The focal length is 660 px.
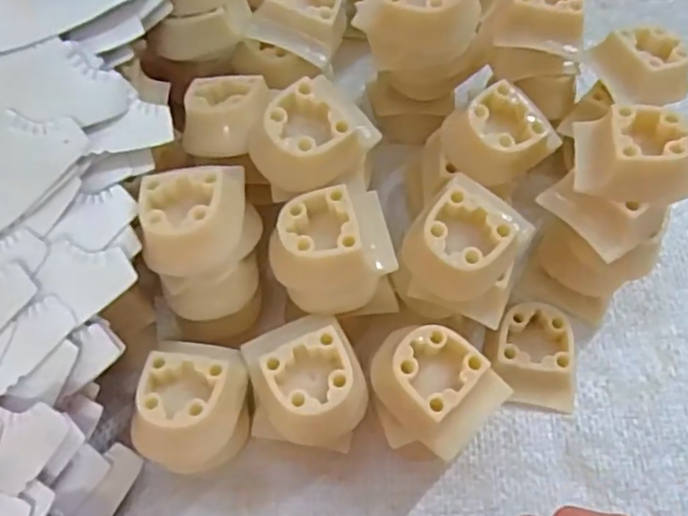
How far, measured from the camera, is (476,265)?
0.238 metres

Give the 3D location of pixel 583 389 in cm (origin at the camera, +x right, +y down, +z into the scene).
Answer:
(10.1, 5.5, 27.6)

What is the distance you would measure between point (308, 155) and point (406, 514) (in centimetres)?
14.3

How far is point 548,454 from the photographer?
264 millimetres

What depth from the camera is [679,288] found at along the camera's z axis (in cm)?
29.6

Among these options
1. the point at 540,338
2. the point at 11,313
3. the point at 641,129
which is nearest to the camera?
the point at 11,313

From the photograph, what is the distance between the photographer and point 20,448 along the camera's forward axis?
22.2cm

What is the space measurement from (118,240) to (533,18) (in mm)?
192

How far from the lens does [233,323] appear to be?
285 mm

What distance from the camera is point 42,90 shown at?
233mm

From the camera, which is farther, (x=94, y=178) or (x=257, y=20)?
(x=257, y=20)

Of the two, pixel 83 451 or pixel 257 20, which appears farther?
pixel 257 20

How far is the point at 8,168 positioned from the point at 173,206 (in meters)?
0.058

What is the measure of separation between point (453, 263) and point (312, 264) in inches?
2.01

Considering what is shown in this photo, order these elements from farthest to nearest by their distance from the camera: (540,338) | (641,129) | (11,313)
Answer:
1. (540,338)
2. (641,129)
3. (11,313)

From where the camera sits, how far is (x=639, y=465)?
261mm

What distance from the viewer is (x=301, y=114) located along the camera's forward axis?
0.259m

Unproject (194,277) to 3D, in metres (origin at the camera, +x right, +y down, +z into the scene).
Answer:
(-0.057, 0.007, 0.250)

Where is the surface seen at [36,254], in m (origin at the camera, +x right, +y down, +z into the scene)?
(-0.109, -0.001, 0.232)

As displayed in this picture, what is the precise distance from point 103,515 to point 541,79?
0.842ft

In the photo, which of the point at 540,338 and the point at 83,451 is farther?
the point at 540,338

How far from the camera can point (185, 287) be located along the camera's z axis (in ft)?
0.824

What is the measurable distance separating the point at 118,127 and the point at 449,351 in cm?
14.9
